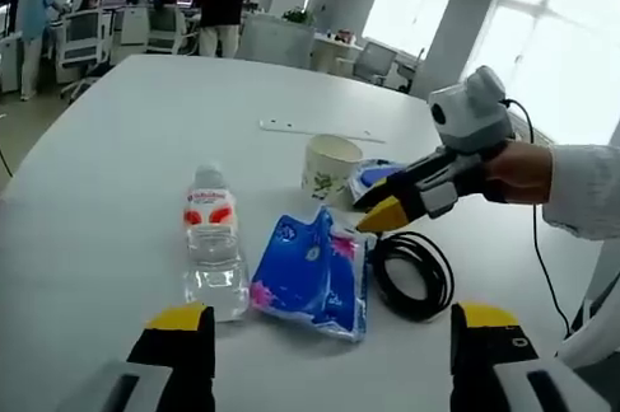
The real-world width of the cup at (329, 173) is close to 5.8 cm.
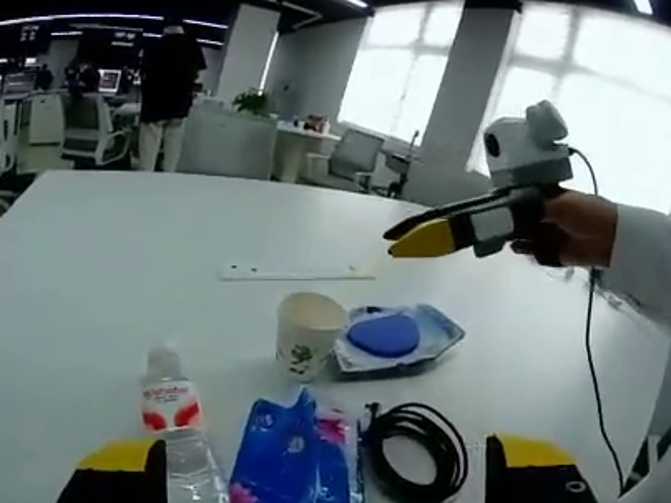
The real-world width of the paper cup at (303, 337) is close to 6.1 cm.
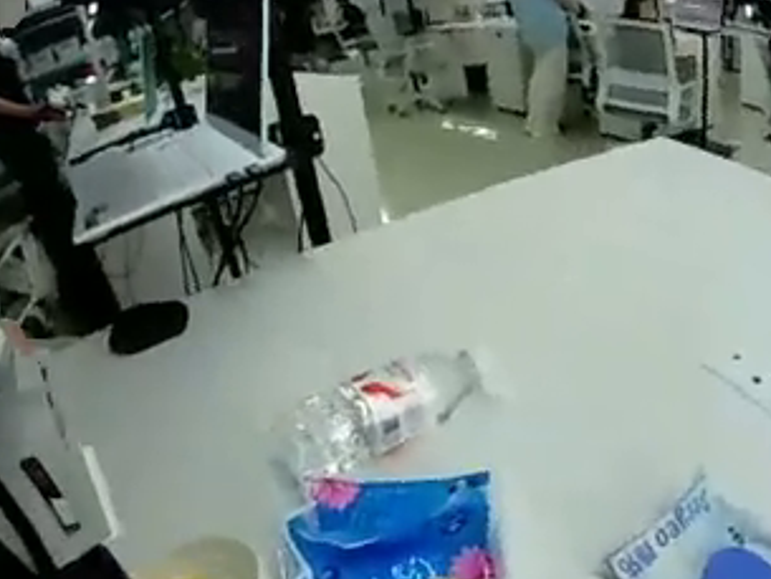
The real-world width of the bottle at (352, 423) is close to 5.7 cm.
